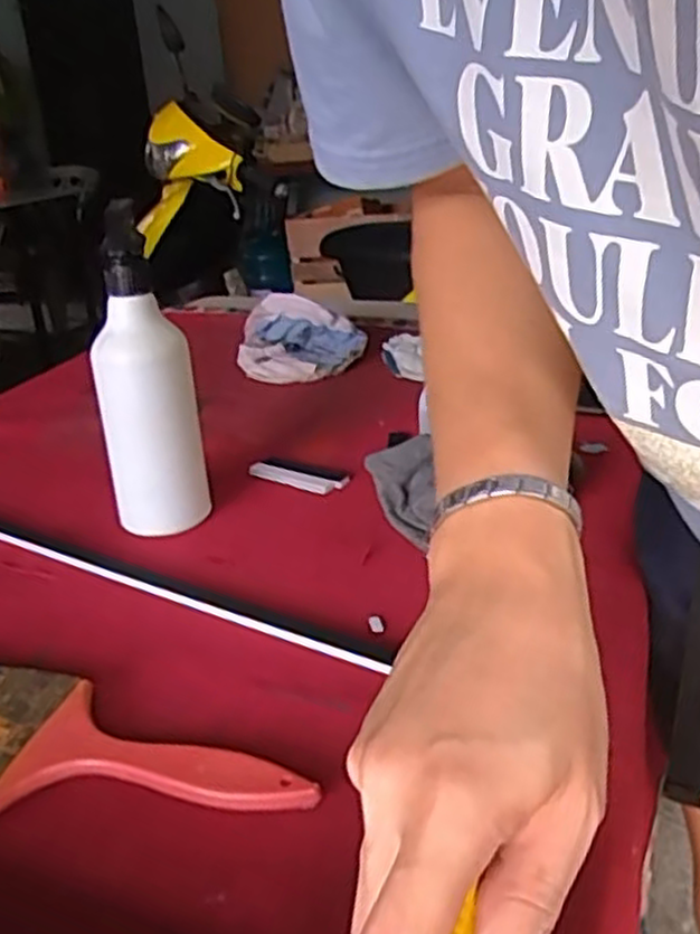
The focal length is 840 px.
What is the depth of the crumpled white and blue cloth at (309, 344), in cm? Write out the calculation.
Edge pixels: (240, 344), (367, 343)
True size ~ 14.5 cm
Size in the image = sqrt((367 - 240)**2 + (344 - 343)**2) = 127 px
Distance from the camera = focal length * true size / size in the image = 840 * 14.5 / 127 = 95.9 cm
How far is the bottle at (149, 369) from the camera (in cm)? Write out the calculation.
Edge pixels: (111, 202), (173, 536)
True size ~ 24.2 cm
Size in the image = sqrt((173 - 111)**2 + (536 - 202)**2) = 340 px
Distance from the camera = focal length * true size / size in the image = 840 * 24.2 / 340 = 59.8 cm
